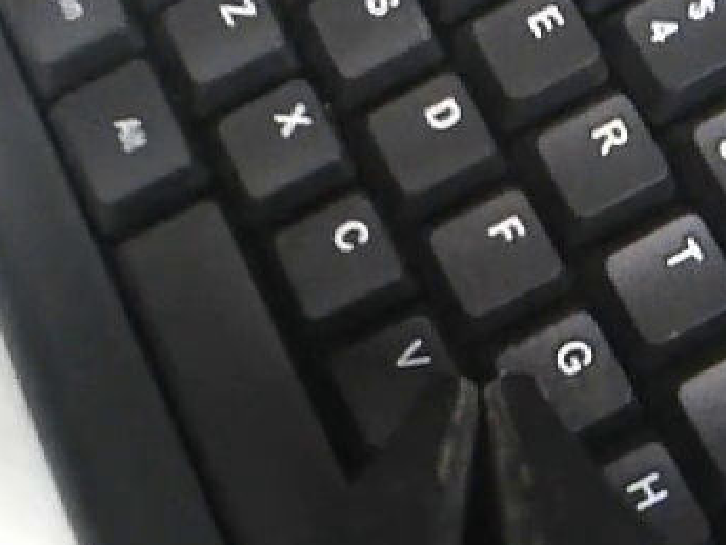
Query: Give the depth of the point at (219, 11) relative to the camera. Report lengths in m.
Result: ~0.149 m.
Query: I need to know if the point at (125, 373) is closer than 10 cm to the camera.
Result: Nope.
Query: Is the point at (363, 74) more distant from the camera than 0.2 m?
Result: Nope.
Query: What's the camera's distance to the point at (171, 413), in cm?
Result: ~14.5 cm.
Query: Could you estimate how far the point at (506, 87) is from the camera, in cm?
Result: ~13.9 cm.
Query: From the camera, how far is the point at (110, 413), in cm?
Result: ~14.7 cm.
